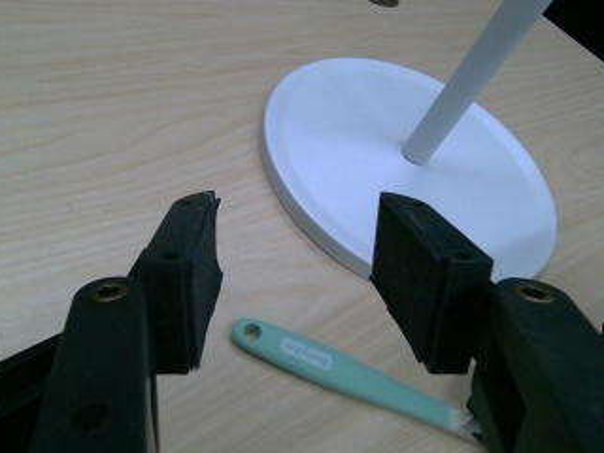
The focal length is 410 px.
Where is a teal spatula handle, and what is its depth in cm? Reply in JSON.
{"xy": [285, 348], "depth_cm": 18.2}
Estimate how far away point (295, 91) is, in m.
0.284
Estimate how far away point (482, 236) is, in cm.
25.0
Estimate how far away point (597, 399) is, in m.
0.052
